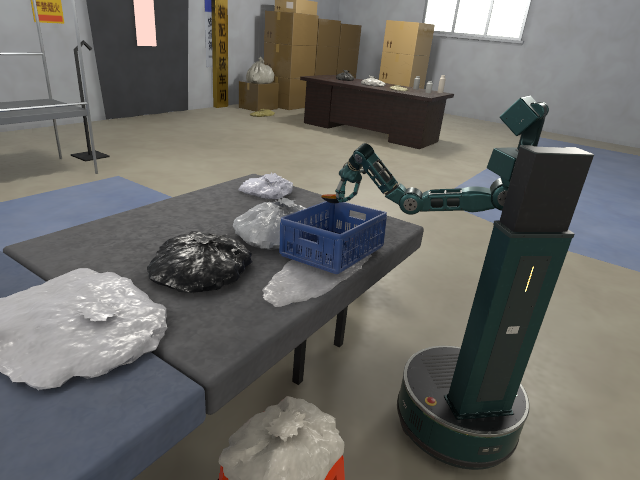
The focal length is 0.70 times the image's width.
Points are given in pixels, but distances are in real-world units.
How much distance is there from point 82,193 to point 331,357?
309.5 centimetres

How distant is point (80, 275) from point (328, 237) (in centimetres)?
92.0

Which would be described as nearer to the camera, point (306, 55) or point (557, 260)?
point (557, 260)

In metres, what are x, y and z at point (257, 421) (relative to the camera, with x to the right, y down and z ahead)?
(-0.190, 0.552, 1.373)

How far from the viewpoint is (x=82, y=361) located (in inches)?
48.94

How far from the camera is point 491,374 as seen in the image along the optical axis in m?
1.714

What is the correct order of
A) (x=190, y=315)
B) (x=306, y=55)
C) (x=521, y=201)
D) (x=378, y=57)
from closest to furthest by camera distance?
1. (x=521, y=201)
2. (x=190, y=315)
3. (x=306, y=55)
4. (x=378, y=57)

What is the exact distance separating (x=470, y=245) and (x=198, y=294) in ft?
9.318

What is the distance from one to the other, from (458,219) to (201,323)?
11.274 feet

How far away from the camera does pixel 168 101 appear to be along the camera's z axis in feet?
25.473

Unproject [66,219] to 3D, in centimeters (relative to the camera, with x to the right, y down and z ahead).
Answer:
(-207.4, -16.8, 369.6)

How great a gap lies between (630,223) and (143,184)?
16.525 ft

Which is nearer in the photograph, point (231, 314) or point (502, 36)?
point (231, 314)

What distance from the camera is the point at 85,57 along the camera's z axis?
21.228 feet

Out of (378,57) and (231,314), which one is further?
(378,57)

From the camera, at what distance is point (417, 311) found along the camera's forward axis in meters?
2.899

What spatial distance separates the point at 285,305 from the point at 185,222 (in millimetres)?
839

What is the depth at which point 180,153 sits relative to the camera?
5.678m

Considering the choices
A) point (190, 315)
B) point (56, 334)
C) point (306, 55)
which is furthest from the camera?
point (306, 55)

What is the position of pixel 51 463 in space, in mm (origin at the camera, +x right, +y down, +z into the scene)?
(-591, 492, 996)

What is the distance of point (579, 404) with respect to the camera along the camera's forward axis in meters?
2.263

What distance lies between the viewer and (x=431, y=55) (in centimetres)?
1007.8

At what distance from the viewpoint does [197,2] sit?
7.698 m
